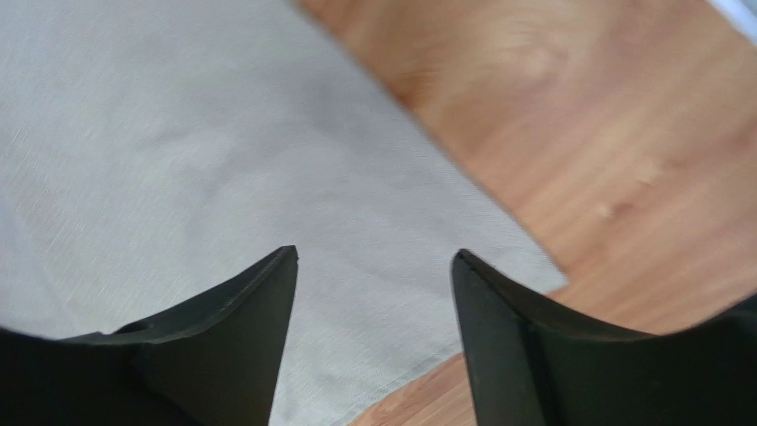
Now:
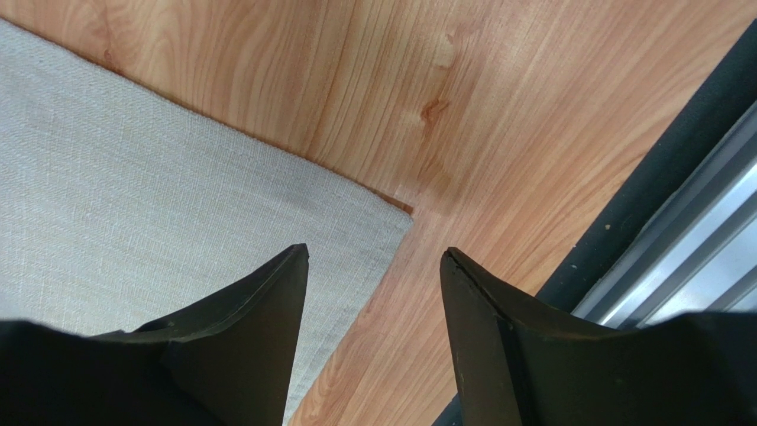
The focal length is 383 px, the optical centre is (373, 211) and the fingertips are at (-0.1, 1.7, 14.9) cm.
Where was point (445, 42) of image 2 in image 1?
[657, 169]
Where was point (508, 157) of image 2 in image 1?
[659, 259]
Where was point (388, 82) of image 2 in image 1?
[600, 182]
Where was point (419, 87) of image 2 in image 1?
[619, 191]
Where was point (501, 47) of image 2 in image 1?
[694, 185]
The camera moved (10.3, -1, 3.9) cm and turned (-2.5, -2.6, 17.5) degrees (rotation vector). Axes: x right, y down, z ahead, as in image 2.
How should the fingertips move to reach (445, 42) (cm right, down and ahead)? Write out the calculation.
Match in image 1: (657, 169)
Lens distortion: small
With the camera's turn undone = (657, 169) rotated by (2.5, 2.6, -17.5) degrees = (658, 60)
Disparity in x = 658 - 445 = 213 px
Pixels from centre = 658 - 373 = 285 px
Depth = (focal length * move right - pixels from centre * move ahead) / disparity = (383 * 10.3 - 285 * 3.9) / 213 = (3944.9 - 1111.5) / 213 = 2833.4 / 213 = 13.3 cm
Right of the camera = (x - centre x) * depth / focal length = (445 - 373) * 13.3 / 383 = 2.5 cm
Down from the camera = (y - centre y) * depth / focal length = (42 - 211) * 13.3 / 383 = -5.9 cm
From the fingertips = (right, down, depth) - fingertips = (2.5, -5.9, 13.3) - (-0.1, 1.7, 14.9) = (2.6, -7.6, -1.6) cm
Between the fingers? no
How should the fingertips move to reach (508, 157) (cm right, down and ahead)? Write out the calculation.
Match in image 1: (659, 259)
Lens distortion: small
With the camera's turn undone = (659, 259) rotated by (2.5, 2.6, -17.5) degrees = (686, 150)
Disparity in x = 686 - 508 = 178 px
Pixels from centre = 686 - 373 = 313 px
Depth = (focal length * move right - pixels from centre * move ahead) / disparity = (383 * 10.3 - 313 * 3.9) / 178 = (3944.9 - 1220.7) / 178 = 2724.2 / 178 = 15.3 cm
Right of the camera = (x - centre x) * depth / focal length = (508 - 373) * 15.3 / 383 = 5.4 cm
Down from the camera = (y - centre y) * depth / focal length = (157 - 211) * 15.3 / 383 = -2.2 cm
From the fingertips = (right, down, depth) - fingertips = (5.4, -2.2, 15.3) - (-0.1, 1.7, 14.9) = (5.5, -3.9, 0.4) cm
Between the fingers? no
